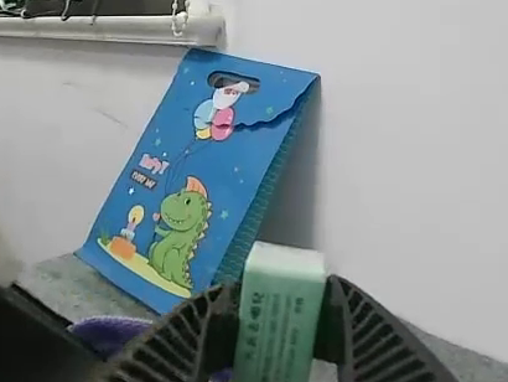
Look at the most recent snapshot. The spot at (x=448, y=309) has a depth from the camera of 0.48 m.
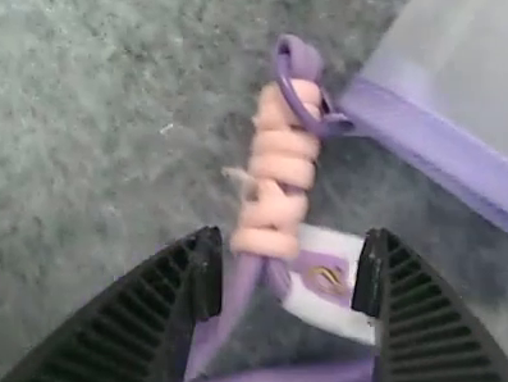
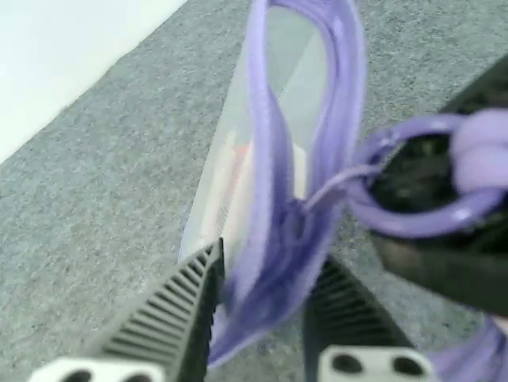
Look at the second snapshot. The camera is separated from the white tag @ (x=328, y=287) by 0.14 m.
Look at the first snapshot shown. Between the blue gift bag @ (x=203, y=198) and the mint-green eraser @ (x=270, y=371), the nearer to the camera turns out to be the mint-green eraser.
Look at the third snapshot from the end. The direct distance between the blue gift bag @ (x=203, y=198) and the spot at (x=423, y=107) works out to 0.22 m.
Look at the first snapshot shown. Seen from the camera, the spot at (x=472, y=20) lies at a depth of 0.42 m.
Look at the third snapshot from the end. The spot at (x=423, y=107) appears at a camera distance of 0.46 m.
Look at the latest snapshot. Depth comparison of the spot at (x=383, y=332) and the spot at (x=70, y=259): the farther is the spot at (x=70, y=259).
